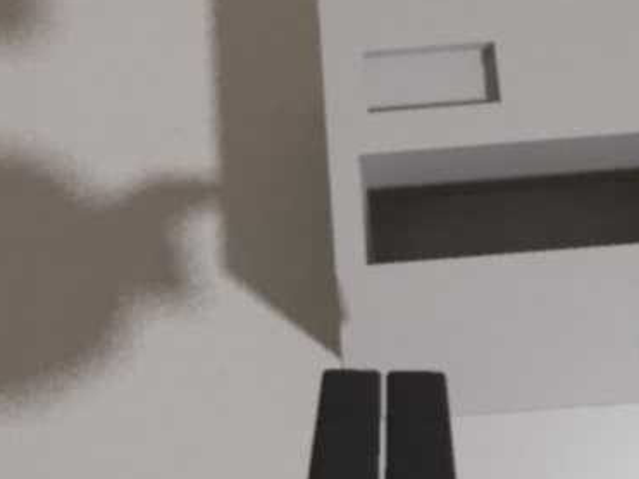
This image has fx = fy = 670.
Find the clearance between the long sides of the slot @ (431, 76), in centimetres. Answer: ~1.4 centimetres
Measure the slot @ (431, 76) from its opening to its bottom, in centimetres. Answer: ~0.4 centimetres
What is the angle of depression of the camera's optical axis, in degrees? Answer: ~83°
